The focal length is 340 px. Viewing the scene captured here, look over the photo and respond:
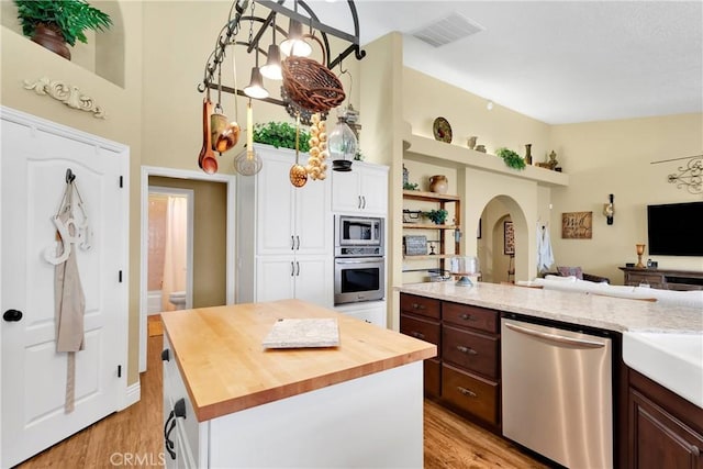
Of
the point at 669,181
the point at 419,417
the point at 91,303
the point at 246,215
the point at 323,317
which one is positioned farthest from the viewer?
the point at 669,181

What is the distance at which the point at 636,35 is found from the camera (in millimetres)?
3682

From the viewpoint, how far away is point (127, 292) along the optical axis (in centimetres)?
285

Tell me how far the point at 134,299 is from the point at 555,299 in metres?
3.37

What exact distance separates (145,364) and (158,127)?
2.37 m

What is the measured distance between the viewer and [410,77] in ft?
15.7

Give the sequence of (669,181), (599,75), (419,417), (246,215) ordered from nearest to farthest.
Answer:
1. (419,417)
2. (246,215)
3. (599,75)
4. (669,181)

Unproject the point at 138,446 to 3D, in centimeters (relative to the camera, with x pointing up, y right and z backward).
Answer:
(-142, -143, -231)

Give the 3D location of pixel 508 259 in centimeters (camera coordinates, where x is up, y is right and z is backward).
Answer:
(-58, 357, -784)

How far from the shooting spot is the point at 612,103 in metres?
5.49

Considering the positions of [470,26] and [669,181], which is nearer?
[470,26]

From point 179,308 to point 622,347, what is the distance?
565 cm

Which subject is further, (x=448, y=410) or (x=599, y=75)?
(x=599, y=75)

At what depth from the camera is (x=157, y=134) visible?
126 inches

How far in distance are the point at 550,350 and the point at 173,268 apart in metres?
5.97

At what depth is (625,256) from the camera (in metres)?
6.06

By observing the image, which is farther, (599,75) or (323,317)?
(599,75)

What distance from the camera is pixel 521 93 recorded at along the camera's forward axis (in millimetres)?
5363

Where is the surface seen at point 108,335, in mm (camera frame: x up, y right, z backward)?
(-792, -1907, -2693)

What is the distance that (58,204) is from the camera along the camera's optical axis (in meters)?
2.33

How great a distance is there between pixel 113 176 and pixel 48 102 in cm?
62

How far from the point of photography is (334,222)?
3500mm

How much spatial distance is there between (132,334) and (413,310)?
2420 mm
